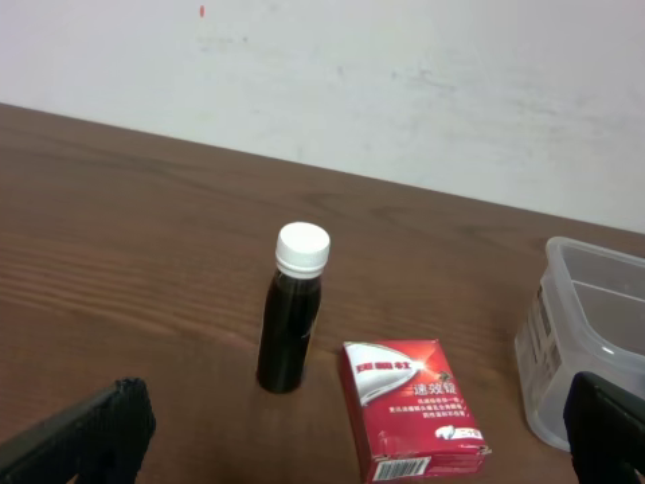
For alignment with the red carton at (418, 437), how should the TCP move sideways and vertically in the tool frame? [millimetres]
40mm to the right; 133mm down.
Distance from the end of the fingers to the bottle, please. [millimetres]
158mm.
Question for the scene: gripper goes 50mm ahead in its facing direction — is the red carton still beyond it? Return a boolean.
True
